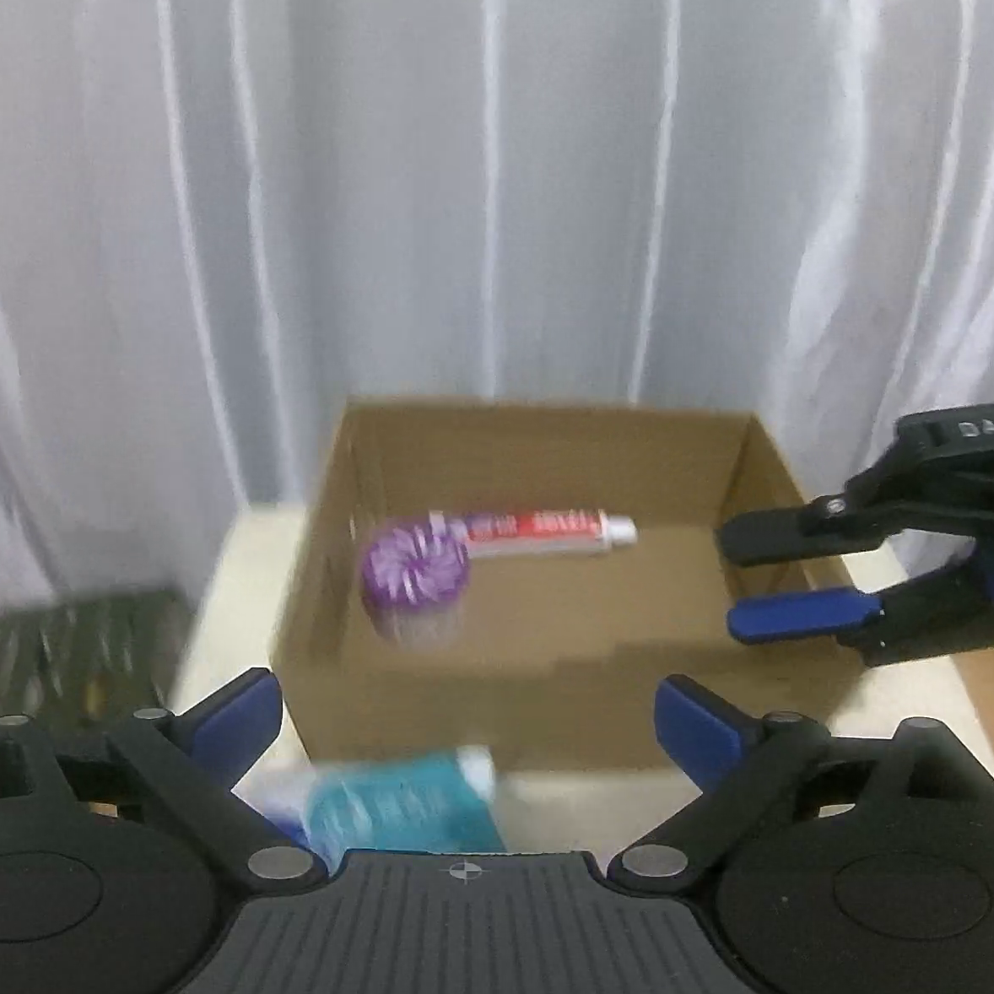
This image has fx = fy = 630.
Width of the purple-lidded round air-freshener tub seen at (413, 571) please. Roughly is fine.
around 0.07 meters
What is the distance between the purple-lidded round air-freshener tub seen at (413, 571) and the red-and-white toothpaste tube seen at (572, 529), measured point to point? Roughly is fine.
around 0.13 meters
